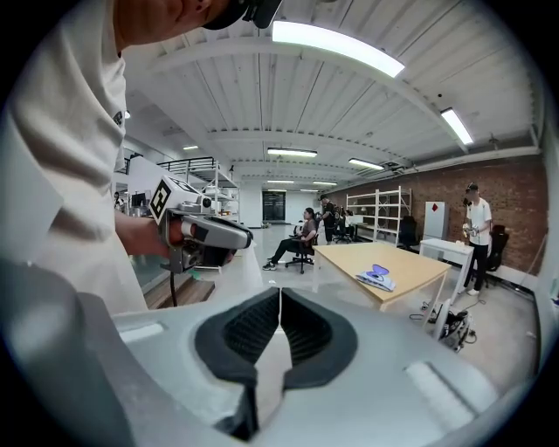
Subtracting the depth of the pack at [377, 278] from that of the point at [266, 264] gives 2.1 meters.
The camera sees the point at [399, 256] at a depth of 1.0 meters.
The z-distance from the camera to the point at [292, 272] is 2.4 meters.
